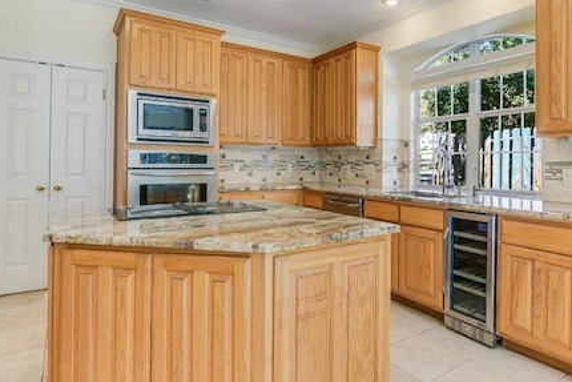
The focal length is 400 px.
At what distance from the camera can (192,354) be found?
64.7 inches

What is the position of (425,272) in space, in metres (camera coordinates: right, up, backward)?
(1.09, -0.63, -3.05)

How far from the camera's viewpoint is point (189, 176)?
3.93 meters

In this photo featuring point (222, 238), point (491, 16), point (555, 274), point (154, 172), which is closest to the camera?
point (222, 238)

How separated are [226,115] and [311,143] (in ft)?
3.71

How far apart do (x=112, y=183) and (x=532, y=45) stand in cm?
402

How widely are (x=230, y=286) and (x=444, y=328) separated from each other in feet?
6.59

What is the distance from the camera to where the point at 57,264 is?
1.74 meters

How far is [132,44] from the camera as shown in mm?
3592

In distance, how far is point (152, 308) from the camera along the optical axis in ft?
5.46

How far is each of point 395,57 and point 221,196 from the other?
8.15 feet

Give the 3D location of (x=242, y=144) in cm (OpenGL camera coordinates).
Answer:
(-47, 55, -459)

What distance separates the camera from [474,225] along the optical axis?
8.65 ft

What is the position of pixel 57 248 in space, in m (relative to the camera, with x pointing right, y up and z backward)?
(-0.90, -0.22, -1.74)

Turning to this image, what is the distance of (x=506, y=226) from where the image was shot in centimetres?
240

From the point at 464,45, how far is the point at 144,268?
358 cm

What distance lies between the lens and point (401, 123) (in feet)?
14.5

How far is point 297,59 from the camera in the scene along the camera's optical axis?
4.76 meters

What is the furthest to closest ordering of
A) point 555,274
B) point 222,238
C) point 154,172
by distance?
point 154,172
point 555,274
point 222,238

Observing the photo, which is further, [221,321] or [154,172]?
[154,172]

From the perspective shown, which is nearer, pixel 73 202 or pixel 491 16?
pixel 491 16

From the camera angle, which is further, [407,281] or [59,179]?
[59,179]

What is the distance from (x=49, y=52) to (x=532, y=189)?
4421 millimetres
